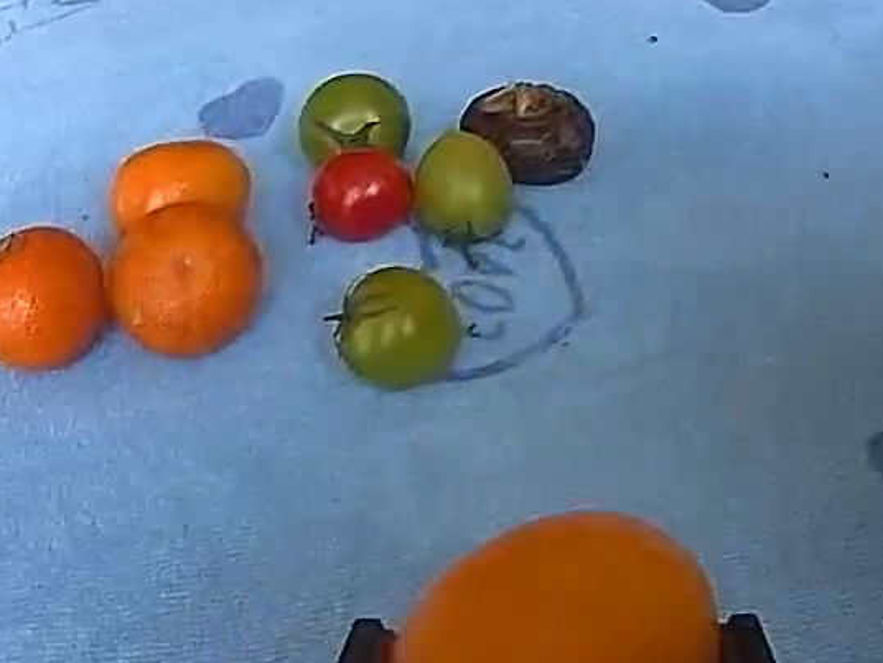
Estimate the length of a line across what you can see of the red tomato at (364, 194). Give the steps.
Actual size ≈ 2.9 cm
Edges: (310, 194), (412, 194)
Apparent size = 412 − 310 = 102 px
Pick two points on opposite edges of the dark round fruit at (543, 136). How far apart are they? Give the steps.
Actual size ≈ 3.7 cm
Edges: (496, 88), (579, 174)
Apparent size = √((579 − 496)² + (174 − 88)²) = 120 px
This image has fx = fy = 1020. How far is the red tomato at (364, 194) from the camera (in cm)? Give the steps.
Distance = focal length × actual size / apparent size = 1020 × 2.9 / 102 = 29.0 cm
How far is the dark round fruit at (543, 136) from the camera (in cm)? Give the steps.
Distance = focal length × actual size / apparent size = 1020 × 3.7 / 120 = 31.4 cm
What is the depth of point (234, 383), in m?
0.248
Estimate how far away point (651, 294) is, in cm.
28.0
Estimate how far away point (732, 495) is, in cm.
23.3
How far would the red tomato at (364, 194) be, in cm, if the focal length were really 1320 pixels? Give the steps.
Distance = focal length × actual size / apparent size = 1320 × 2.9 / 102 = 37.5 cm
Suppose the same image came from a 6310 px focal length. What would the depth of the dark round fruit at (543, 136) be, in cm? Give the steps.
Distance = focal length × actual size / apparent size = 6310 × 3.7 / 120 = 194.6 cm
